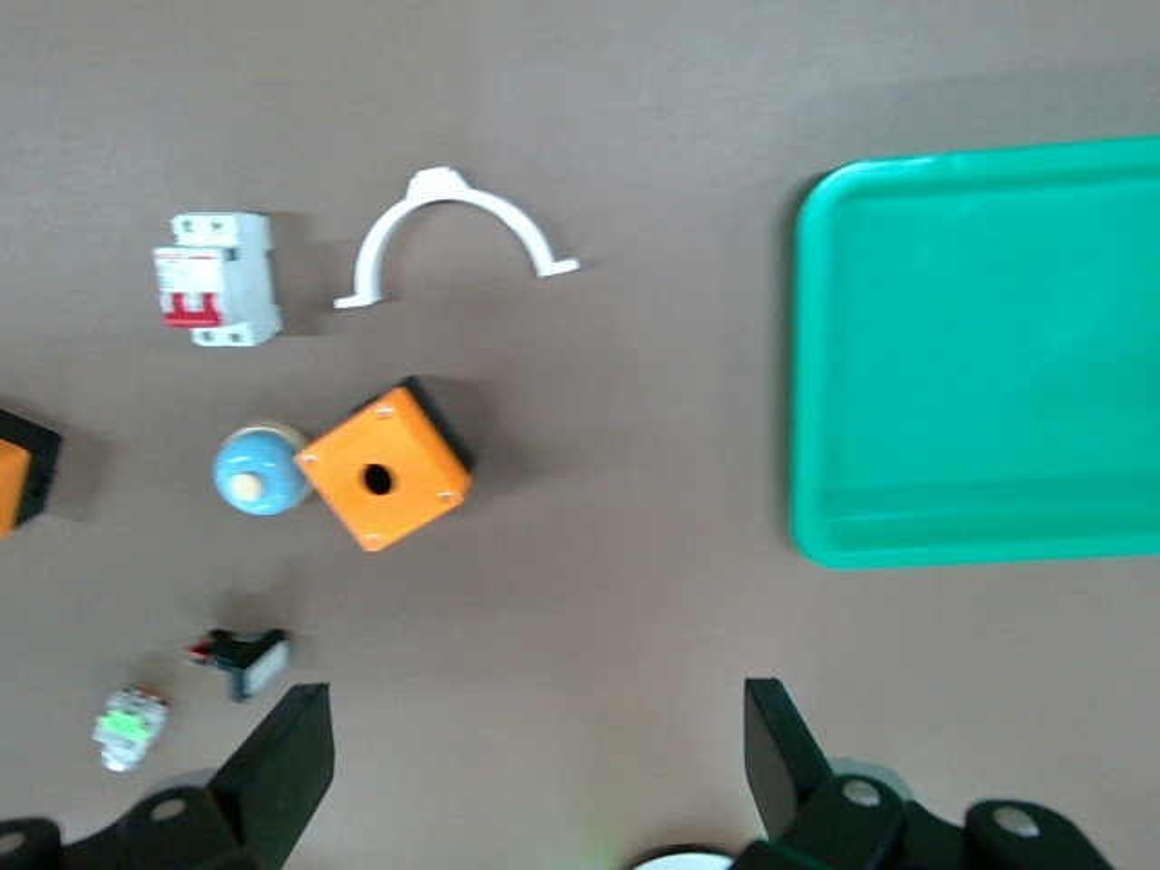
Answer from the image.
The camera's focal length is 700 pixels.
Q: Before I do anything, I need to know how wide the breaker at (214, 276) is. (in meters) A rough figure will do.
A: The breaker at (214, 276): about 0.07 meters.
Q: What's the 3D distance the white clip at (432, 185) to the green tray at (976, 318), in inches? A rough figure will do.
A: I'd say 14 inches.
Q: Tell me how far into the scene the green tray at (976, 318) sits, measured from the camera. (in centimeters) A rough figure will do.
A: About 45 centimeters from the camera.
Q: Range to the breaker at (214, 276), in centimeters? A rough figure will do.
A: Roughly 40 centimeters from the viewpoint.
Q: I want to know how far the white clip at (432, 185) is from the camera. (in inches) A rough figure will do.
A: It's about 16 inches away.
